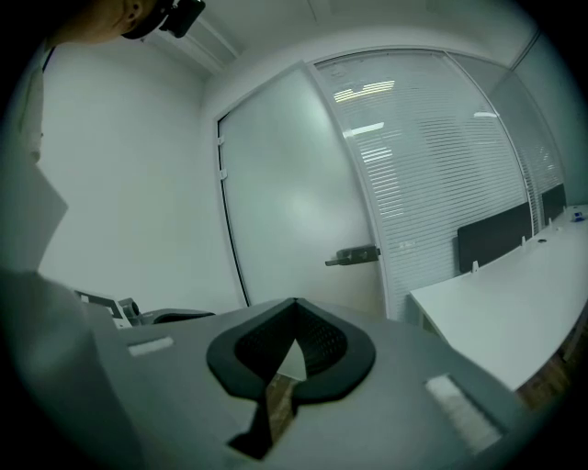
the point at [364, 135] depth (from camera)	23 inches
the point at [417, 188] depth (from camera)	20 inches
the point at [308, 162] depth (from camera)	28 inches
